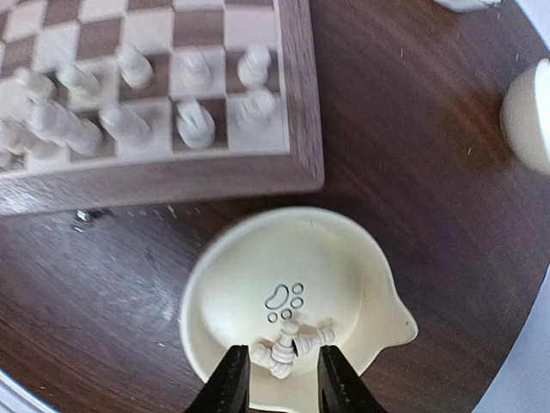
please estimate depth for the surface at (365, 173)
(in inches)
7.8 in, roughly.

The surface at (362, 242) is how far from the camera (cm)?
About 16.0 cm.

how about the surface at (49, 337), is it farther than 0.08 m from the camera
Yep.

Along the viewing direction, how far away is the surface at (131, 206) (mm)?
That's 163 mm.

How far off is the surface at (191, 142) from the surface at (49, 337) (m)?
About 0.175 m apart.

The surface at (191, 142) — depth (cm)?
That's 14.3 cm.

